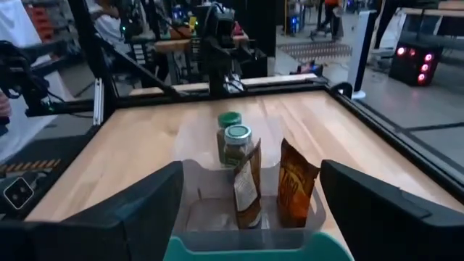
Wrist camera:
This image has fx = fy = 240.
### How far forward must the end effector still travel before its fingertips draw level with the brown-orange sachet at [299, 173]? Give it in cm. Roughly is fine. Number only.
17

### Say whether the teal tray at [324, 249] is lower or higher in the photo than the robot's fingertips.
lower

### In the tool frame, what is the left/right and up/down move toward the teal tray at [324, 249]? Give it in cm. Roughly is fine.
9 right, 16 down

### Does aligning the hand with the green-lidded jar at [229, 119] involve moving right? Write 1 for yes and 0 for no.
0

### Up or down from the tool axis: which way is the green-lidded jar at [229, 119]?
down

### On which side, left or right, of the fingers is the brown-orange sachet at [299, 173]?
right

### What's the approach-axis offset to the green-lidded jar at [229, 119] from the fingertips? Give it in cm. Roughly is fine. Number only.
31

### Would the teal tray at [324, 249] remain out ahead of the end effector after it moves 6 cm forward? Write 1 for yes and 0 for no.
1

